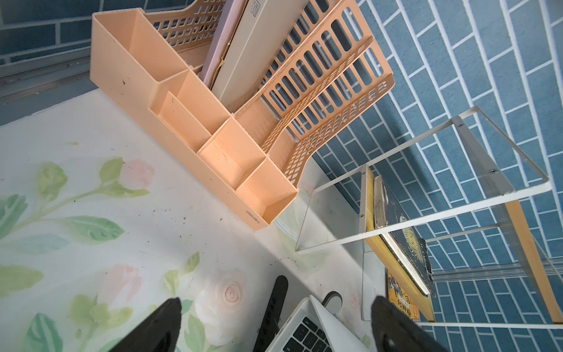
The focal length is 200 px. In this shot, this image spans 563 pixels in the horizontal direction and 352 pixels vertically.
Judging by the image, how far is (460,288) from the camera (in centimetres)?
75.0

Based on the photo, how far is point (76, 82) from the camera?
268 mm

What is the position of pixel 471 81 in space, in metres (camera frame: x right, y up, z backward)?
(0.414, 0.203, -0.418)

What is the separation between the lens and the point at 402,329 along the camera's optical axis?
0.072 meters

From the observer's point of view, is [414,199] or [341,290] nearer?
[341,290]

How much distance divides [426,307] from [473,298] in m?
0.523

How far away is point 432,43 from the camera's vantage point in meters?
0.402

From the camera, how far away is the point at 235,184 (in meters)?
0.336

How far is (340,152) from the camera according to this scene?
1.979ft

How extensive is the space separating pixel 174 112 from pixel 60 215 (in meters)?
0.169

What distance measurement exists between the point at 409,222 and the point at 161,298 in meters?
0.351

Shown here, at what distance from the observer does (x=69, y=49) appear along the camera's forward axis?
292mm

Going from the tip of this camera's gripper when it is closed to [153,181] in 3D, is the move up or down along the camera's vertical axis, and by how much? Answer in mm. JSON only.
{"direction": "up", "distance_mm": 53}

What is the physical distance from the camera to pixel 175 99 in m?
0.271

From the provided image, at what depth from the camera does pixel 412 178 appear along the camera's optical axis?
0.590 metres

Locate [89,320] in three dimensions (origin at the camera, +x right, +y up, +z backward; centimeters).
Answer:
(-18.8, -12.8, -19.7)

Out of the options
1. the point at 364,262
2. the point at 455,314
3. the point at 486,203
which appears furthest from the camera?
the point at 455,314

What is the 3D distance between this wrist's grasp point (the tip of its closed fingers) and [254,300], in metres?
0.264

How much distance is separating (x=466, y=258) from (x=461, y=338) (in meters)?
0.250

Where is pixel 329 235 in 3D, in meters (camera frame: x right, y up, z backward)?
(0.144, -0.132, -0.536)

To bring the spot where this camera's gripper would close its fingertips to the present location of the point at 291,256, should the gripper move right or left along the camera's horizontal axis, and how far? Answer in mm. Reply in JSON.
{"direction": "right", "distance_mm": 31}

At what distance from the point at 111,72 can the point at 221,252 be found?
0.888 ft

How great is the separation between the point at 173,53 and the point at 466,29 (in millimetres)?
526

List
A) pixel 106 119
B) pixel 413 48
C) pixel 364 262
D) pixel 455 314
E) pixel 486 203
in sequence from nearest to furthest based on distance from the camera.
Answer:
pixel 486 203 < pixel 106 119 < pixel 413 48 < pixel 364 262 < pixel 455 314

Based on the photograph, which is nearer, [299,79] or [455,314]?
[299,79]

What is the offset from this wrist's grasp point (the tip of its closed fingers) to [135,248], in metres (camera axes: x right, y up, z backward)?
(-0.173, -0.023, -0.145)

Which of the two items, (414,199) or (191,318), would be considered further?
(414,199)
